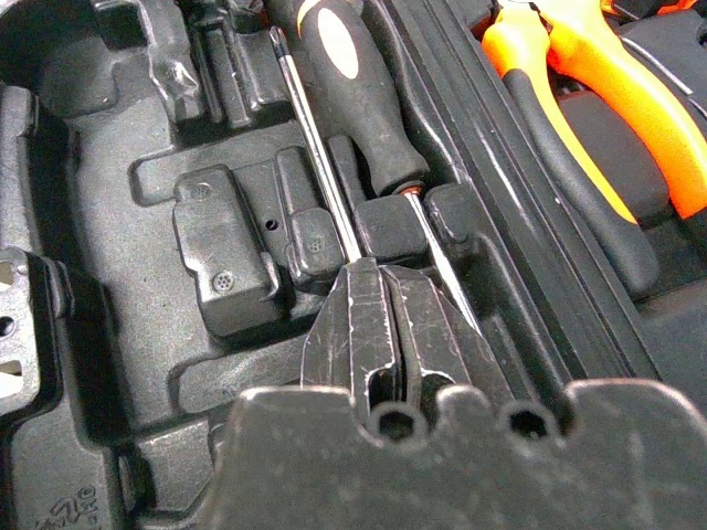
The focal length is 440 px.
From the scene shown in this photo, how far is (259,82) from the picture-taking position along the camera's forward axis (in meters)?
0.141

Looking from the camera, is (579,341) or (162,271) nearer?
(579,341)

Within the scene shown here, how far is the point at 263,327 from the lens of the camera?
0.114 meters

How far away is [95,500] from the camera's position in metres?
0.093

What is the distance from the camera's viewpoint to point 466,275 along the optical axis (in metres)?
0.122

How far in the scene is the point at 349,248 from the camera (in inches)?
4.48

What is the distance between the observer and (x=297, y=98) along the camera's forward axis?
0.135 m

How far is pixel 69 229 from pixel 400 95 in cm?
10.7

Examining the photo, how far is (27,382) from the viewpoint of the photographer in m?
0.098

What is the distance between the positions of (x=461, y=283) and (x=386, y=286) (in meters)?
0.041

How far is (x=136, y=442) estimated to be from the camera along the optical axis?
0.107 metres

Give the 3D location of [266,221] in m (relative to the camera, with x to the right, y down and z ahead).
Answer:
(-0.023, -0.012, 0.124)

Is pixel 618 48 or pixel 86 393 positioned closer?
pixel 86 393

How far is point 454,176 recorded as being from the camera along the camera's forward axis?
0.401 ft

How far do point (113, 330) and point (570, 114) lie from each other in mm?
149

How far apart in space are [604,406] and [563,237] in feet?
0.232

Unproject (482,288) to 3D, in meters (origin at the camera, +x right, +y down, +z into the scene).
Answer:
(0.036, 0.007, 0.118)

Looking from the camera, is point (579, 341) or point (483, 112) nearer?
point (579, 341)

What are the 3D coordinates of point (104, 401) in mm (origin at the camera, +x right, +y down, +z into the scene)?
(-61, 34, 108)

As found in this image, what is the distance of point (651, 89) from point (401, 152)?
7.8 centimetres

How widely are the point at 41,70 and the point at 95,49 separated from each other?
1.9 centimetres
